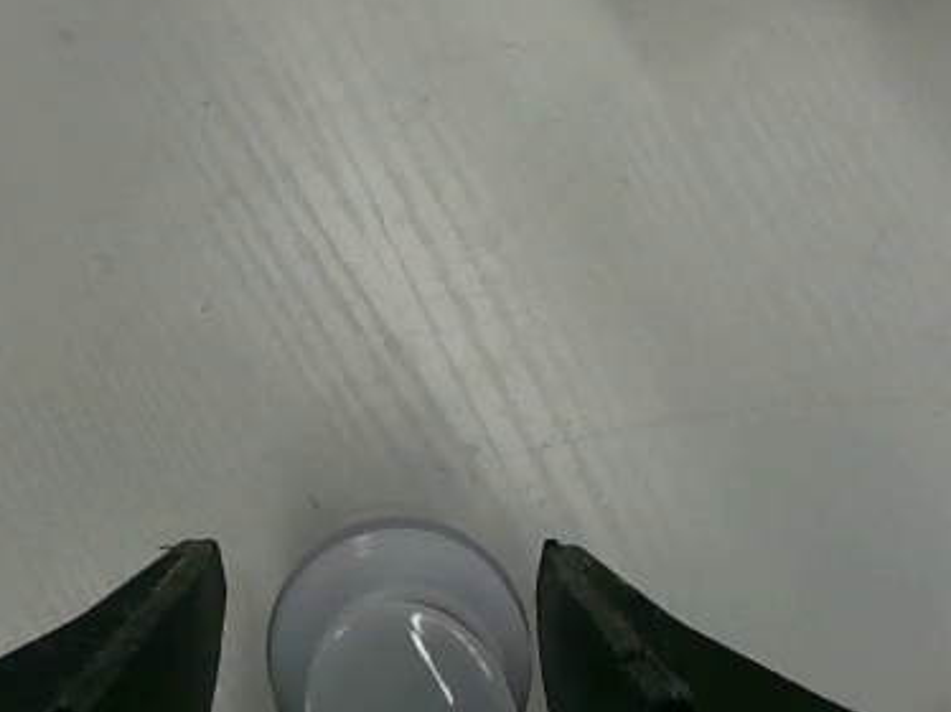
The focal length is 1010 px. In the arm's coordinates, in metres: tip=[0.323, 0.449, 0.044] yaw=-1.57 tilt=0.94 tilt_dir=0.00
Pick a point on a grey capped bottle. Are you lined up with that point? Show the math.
Grey capped bottle: at (408, 695)
Going straight down, the gripper lands at: (375, 562)
Gap right in the picture ≈ 0.005 m
Gap up in the picture ≈ -0.015 m
Picture right, in the arm's axes = (cos(yaw), sin(yaw)) = (cos(-1.57), sin(-1.57)) = (0.001, -1.000)
Picture up, in the arm's axes = (-sin(yaw), cos(yaw)) = (1.000, 0.001)
Move = gap right * picture right + gap up * picture up = 0.005 * (0.001, -1.000) + (-0.015) * (1.000, 0.001) = (-0.015, -0.005) m
Target = tip + move = (0.323, 0.449) + (-0.015, -0.005) = (0.308, 0.444) m
Length of the move = sqrt((-0.015)^2 + (-0.005)^2) = 0.016 m
Lined up (within 0.02 m)? 0.016 < 0.02, so yes
